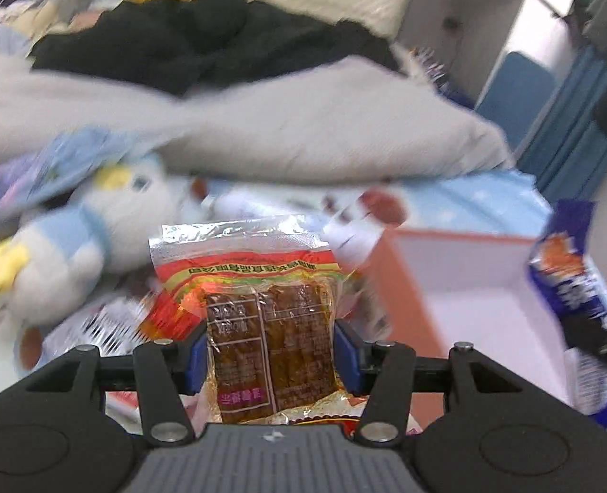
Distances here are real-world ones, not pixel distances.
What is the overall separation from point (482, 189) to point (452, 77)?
4.821 feet

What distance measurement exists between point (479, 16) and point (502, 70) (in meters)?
0.386

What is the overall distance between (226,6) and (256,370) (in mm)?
794

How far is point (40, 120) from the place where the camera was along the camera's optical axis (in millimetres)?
402

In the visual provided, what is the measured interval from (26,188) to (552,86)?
197.0cm

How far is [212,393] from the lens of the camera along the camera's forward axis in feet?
0.440

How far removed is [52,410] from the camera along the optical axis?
5.4 cm

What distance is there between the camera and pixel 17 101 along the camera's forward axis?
41.3cm

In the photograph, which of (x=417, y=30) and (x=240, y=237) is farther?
(x=417, y=30)

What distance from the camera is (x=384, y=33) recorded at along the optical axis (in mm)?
1725

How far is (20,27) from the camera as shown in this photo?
2.279 feet

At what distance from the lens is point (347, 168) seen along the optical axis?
22.72 inches

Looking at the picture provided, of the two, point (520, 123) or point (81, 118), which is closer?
point (81, 118)

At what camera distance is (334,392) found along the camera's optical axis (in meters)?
0.141

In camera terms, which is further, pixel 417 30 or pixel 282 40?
pixel 417 30

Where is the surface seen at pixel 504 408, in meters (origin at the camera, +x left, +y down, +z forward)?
(-0.044, 0.035, 0.062)

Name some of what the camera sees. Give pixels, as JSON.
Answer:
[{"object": "clear snack packet", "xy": [261, 325]}]

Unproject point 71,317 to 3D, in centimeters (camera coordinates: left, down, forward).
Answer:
(20.8, 6.5, 26.7)
